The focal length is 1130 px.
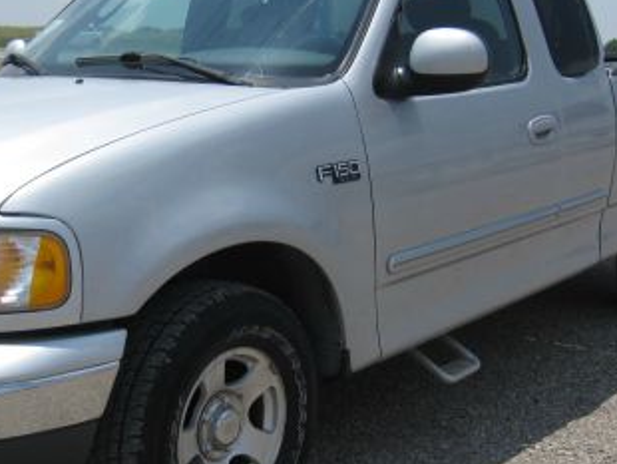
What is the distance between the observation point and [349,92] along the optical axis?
3.56 meters

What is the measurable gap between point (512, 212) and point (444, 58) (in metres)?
0.91

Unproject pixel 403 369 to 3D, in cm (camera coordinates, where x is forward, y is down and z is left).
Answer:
(511, 62, -42)

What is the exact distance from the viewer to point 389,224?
3.66 meters

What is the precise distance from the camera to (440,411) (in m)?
4.55

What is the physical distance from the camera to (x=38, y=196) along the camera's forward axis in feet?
8.78

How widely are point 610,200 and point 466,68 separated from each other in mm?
1734

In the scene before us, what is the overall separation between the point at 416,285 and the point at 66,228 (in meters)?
1.52

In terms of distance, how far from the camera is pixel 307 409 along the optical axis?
11.1 feet

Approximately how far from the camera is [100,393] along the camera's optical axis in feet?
8.94

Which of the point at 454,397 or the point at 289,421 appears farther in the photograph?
the point at 454,397

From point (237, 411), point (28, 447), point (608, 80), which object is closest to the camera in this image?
point (28, 447)

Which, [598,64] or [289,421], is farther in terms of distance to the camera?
[598,64]

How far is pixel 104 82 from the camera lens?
3.69 metres

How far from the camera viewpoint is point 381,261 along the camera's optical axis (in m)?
3.65

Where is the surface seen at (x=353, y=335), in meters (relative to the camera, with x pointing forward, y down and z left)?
(3.59, 0.33, -0.14)

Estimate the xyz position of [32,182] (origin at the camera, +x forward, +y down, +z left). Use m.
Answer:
(2.71, -0.12, 0.67)

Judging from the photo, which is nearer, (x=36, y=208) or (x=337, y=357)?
(x=36, y=208)

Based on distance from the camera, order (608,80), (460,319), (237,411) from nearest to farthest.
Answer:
(237,411), (460,319), (608,80)

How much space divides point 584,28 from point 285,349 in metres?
2.54

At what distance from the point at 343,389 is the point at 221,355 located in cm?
182

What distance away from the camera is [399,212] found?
3.70 m

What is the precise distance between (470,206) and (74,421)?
1.86 meters
